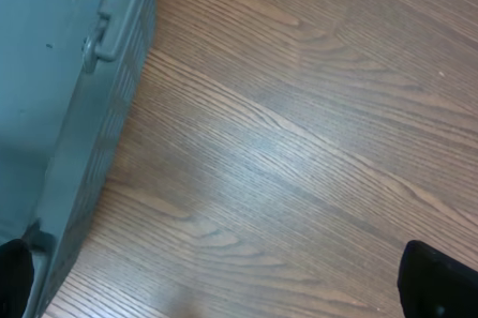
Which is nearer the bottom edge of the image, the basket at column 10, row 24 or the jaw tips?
The jaw tips are nearer the bottom of the image than the basket at column 10, row 24.

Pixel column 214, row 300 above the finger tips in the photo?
No.

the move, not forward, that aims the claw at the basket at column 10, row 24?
The horizontal and vertical correction to target the basket is 240 mm left and 12 mm up.

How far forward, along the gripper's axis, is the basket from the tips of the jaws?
Only counting the approach direction, the basket is forward of the fingertip plane by 358 mm.

